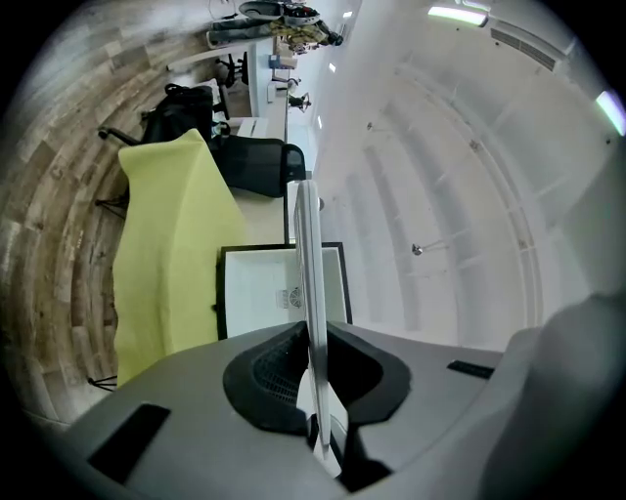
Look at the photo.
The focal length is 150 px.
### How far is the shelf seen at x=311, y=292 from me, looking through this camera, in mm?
87

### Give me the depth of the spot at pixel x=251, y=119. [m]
1.059

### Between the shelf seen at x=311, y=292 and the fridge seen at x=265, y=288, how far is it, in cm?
69.0

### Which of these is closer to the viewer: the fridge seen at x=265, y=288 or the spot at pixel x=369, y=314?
fridge seen at x=265, y=288

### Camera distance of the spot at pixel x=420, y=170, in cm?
243.8

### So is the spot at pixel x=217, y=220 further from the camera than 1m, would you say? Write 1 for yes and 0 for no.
0

